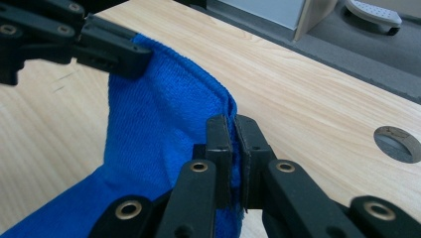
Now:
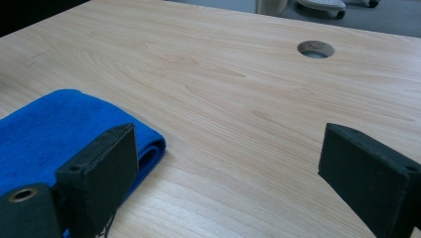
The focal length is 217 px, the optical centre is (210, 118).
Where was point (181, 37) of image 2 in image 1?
[230, 83]
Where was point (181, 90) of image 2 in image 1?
hidden
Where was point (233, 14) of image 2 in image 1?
[294, 58]
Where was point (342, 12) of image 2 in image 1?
[395, 28]
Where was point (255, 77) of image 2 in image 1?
[320, 178]
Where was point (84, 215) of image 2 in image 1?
on the gripper
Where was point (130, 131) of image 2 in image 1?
on the gripper
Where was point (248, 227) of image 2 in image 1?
out of view
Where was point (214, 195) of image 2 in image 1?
out of view
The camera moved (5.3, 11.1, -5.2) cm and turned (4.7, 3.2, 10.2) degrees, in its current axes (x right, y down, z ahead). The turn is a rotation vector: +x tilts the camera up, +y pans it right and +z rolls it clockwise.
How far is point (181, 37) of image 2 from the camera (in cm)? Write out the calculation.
Same point in image 1: (230, 83)
Lens distortion: small
Without the rotation = (230, 83) rotated by (-4.7, -3.2, -10.2) degrees = (213, 99)
Shift in y = 99 - 37 = 62 px
Pixels from centre = 99 - 118 = -19 px
Depth = (focal length * move down - pixels from centre * move ahead) / shift = (217 * 11.1 - (-19) * (-5.2)) / 62 = (2408.7 - 98.8) / 62 = 2309.9 / 62 = 37.3 cm
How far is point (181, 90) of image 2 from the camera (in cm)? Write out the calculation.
Same point in image 1: hidden, so can't triangulate
Estimated depth ~ 26.8 cm
